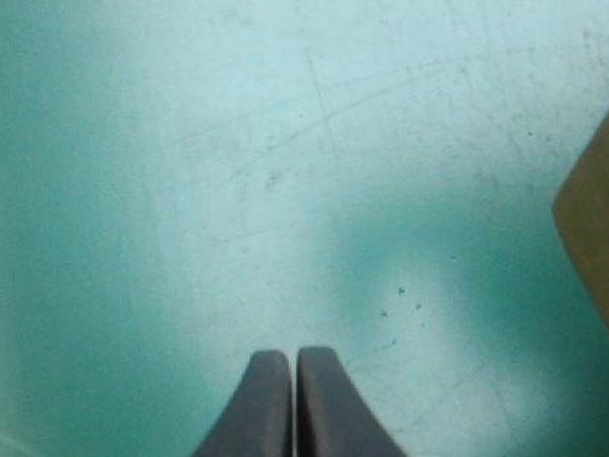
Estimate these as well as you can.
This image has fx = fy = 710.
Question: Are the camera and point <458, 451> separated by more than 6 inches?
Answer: Yep

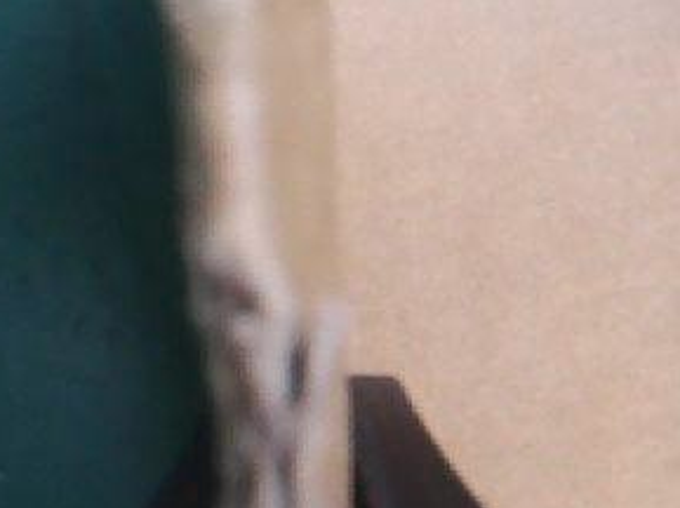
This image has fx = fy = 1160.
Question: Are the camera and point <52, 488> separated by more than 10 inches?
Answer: Nope

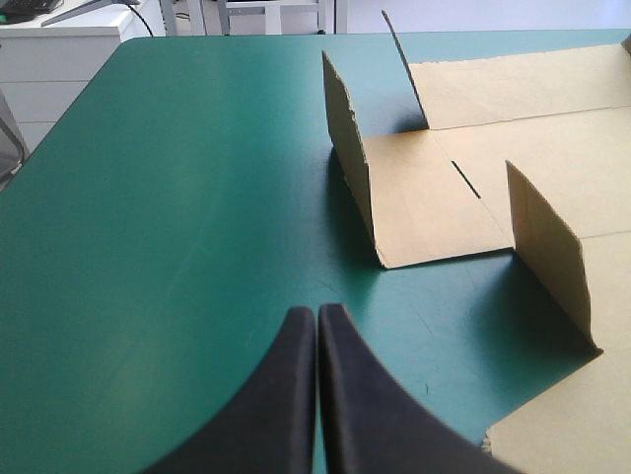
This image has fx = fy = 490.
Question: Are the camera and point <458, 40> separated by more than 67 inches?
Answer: Nope

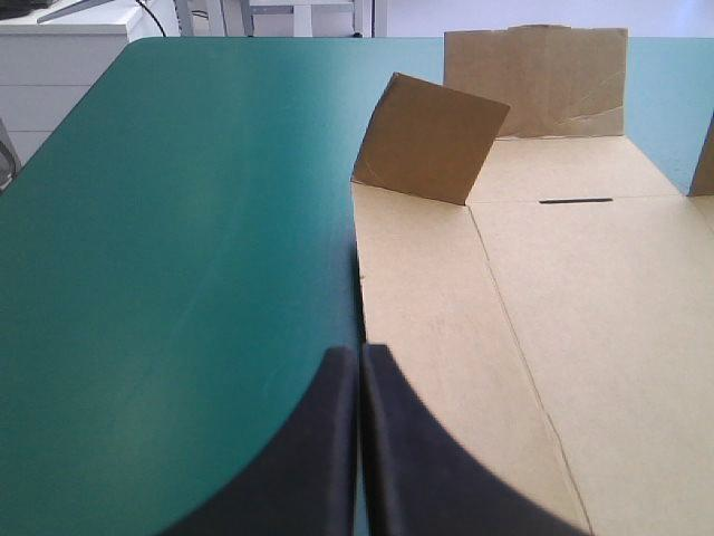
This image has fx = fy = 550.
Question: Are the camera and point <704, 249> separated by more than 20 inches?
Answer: Nope

